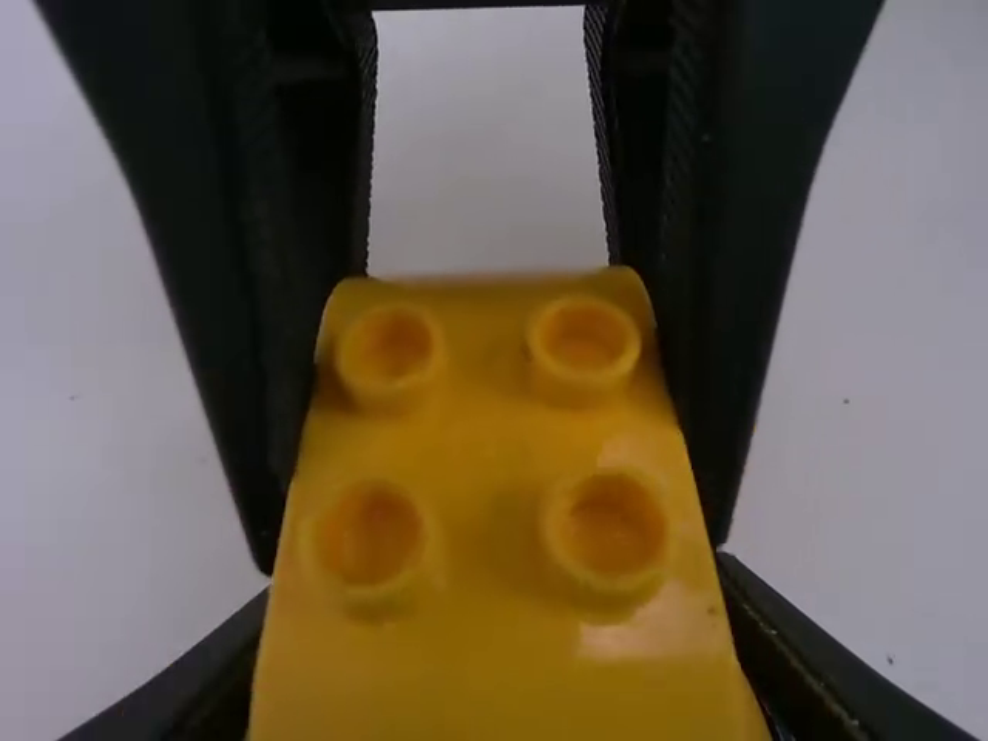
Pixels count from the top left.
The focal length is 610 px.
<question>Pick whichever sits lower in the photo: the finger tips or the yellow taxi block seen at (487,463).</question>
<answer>the finger tips</answer>
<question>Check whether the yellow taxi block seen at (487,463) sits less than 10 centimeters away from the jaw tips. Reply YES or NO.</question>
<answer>YES</answer>
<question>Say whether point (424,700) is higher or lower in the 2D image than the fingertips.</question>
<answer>lower</answer>
